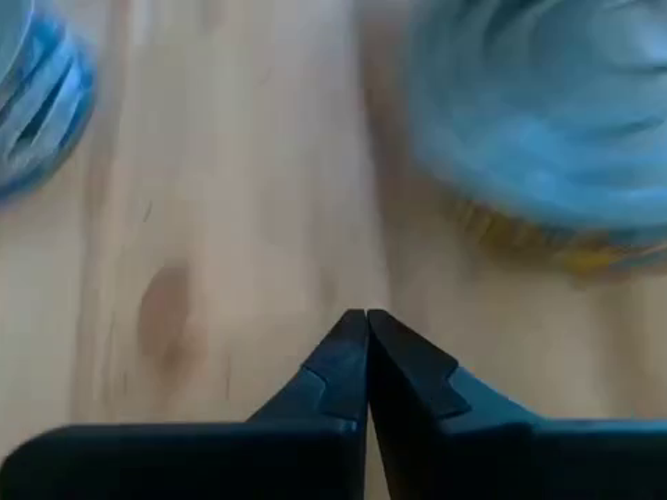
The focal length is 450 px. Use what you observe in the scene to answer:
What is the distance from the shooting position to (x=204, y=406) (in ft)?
0.39

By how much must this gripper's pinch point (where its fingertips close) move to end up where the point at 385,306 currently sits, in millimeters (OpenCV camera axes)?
(4, -4, 6)

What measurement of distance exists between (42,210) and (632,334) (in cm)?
17.8

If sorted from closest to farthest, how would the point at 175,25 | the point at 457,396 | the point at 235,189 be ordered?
the point at 457,396 → the point at 235,189 → the point at 175,25

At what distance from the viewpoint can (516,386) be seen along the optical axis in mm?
102

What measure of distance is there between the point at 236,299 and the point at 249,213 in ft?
0.09

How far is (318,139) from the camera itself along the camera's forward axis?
0.451 ft

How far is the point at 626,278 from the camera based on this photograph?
0.340 feet

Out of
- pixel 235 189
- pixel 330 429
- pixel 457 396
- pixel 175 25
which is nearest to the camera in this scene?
pixel 330 429

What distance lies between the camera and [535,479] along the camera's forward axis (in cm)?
3.7

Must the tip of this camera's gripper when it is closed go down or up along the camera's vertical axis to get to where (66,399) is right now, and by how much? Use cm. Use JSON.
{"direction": "down", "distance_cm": 2.4}

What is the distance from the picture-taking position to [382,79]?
139mm

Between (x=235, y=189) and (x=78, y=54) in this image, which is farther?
(x=78, y=54)

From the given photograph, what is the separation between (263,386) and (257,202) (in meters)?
0.05

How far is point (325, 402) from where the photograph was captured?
0.06 meters

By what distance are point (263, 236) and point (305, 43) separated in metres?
0.07

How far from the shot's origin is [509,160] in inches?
3.85

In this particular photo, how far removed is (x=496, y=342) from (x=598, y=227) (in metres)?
0.03

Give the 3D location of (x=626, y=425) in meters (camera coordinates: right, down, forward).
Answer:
(0.023, 0.014, 0.036)

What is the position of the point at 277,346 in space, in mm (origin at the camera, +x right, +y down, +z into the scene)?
(-15, 26, 119)

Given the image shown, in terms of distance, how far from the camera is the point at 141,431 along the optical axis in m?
0.04

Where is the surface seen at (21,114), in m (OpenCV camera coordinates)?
(-0.103, -0.045, 0.146)

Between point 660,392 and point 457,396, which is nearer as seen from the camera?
point 457,396

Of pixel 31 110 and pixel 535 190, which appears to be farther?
pixel 31 110

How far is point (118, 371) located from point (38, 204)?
71 mm

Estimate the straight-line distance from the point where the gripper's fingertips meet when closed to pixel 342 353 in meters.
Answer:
0.03

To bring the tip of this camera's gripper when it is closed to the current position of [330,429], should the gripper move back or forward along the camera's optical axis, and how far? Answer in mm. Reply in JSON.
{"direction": "back", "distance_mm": 74}
